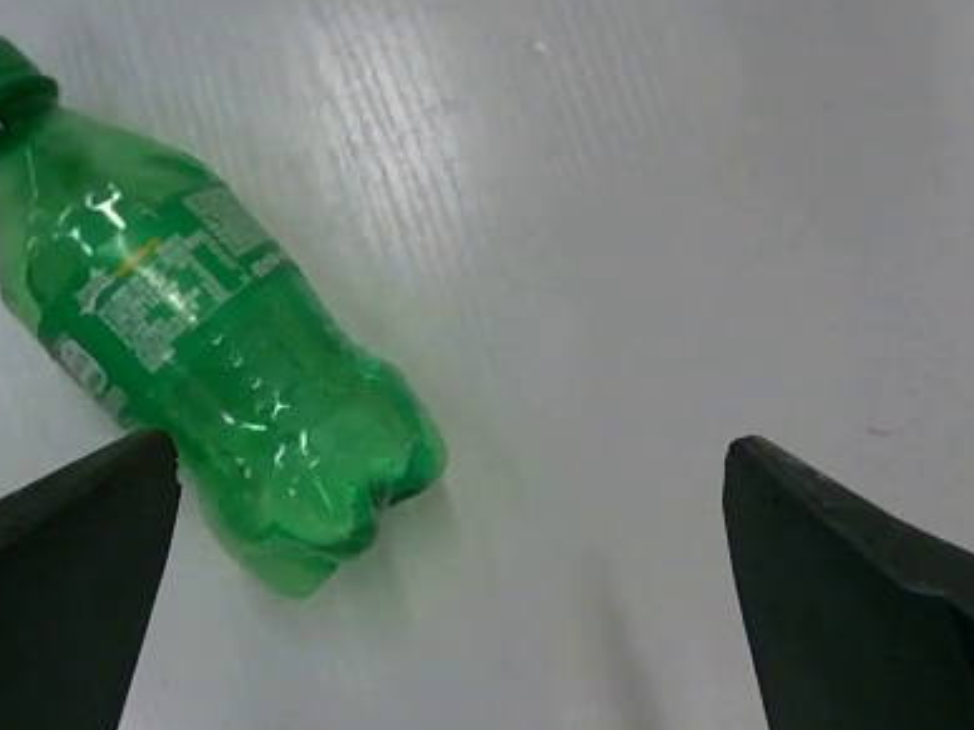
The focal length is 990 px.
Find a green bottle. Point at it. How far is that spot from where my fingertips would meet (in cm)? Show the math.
Where the fingertips would meet: pixel (444, 457), depth ≈ 14.9 cm
Green bottle: pixel (190, 346), depth ≈ 22.6 cm
Forward = object depth - fingertip depth = 22.6 - 14.9 = 7.7 cm
Right of the fingertips ≈ -6.1 cm
Down from the fingertips ≈ -1.5 cm
Straight-line distance = √(forward² + right² + down²) = √(7.7² + (-6.1)² + (-1.5)²) = 9.9 cm
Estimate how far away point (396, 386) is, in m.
0.249
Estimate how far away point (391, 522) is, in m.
0.282
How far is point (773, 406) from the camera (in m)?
0.294
